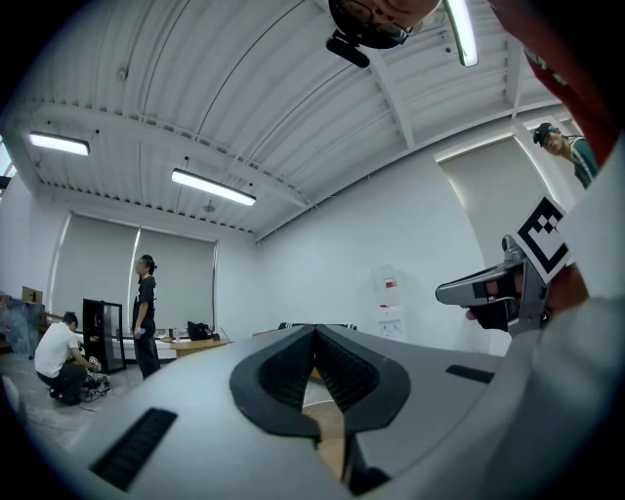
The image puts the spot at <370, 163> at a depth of 1.9 meters.
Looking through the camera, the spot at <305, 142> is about 1.7 meters away.
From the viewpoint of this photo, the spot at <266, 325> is 3.1 meters away.
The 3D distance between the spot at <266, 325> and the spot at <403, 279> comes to 3.0 meters.
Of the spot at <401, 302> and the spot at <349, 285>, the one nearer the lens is the spot at <401, 302>.
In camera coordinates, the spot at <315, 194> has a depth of 2.5 meters.
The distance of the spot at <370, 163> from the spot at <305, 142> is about 1.0 meters.
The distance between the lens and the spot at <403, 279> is 1.6 meters.
